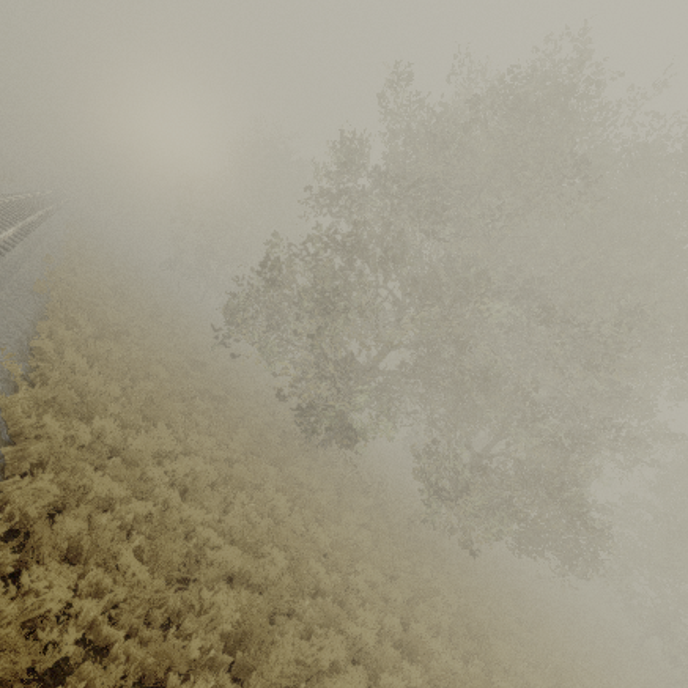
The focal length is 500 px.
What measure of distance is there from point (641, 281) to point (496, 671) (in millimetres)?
13751

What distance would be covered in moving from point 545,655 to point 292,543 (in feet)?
35.3

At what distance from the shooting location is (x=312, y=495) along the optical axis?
15.0 m

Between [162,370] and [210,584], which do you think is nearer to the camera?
[210,584]

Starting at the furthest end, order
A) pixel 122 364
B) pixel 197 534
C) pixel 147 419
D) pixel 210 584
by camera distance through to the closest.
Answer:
pixel 122 364, pixel 147 419, pixel 197 534, pixel 210 584

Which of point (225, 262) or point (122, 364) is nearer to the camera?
point (122, 364)

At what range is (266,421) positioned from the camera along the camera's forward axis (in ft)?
65.4

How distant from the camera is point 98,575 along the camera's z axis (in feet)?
18.6

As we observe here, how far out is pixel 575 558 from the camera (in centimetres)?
2084

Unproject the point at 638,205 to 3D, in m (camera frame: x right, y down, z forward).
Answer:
(10.43, -4.91, 19.94)

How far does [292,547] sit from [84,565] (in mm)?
4640

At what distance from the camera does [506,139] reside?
16.6 meters

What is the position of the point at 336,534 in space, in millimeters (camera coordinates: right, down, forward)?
(-270, 5011, 12980)

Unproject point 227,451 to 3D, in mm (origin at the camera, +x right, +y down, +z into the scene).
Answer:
(-3232, 2944, 13309)

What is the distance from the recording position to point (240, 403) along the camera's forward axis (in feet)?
62.6

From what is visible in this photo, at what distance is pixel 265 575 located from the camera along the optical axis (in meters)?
8.08

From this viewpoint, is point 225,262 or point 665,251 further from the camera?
point 225,262

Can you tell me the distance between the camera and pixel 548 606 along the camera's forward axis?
22414mm

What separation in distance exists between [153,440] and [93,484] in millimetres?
2903

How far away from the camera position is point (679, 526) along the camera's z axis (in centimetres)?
2529

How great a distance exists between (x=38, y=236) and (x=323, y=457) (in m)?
17.1

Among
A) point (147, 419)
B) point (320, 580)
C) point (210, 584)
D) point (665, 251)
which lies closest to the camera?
point (210, 584)
